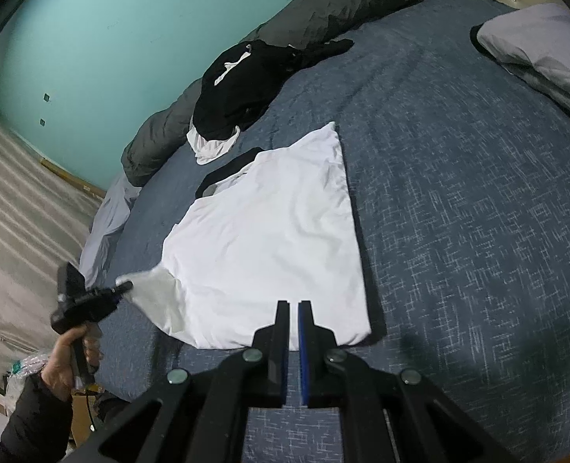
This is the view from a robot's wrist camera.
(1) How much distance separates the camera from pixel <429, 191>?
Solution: 23 cm.
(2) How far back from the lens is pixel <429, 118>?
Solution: That's 27 cm.
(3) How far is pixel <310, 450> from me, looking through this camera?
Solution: Maybe 15 cm.
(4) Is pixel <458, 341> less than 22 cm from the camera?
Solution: yes
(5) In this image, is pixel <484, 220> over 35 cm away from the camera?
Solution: no
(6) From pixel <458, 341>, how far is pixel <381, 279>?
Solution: Straight line: 10 cm.
